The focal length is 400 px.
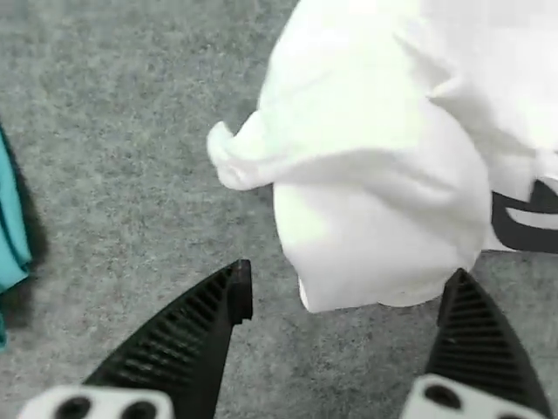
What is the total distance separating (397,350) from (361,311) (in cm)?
2.6

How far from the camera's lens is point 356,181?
0.12 meters

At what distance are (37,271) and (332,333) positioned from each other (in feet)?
0.43

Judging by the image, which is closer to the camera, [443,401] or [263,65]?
[443,401]

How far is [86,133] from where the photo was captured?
164 millimetres

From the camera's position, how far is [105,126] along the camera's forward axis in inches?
6.45

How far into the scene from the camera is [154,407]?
72mm

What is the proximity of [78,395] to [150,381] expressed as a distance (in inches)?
0.53

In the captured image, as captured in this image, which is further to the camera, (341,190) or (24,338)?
(24,338)

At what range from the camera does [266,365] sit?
18.2cm

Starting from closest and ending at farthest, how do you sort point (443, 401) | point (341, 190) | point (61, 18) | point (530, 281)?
point (443, 401) → point (341, 190) → point (61, 18) → point (530, 281)

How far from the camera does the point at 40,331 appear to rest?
0.17 m

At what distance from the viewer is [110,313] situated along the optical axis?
174 mm

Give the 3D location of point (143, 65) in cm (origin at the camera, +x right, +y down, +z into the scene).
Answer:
(-5.1, -5.7, 16.2)

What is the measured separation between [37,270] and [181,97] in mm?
95

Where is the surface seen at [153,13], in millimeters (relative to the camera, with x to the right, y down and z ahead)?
(-47, -77, 160)

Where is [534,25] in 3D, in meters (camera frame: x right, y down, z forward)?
(0.110, -0.075, 0.164)

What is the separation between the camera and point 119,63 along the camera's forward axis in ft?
0.53

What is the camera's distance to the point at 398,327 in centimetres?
18.5

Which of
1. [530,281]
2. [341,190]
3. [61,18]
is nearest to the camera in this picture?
[341,190]

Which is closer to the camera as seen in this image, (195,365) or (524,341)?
(195,365)

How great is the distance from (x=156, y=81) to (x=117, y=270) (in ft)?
0.27
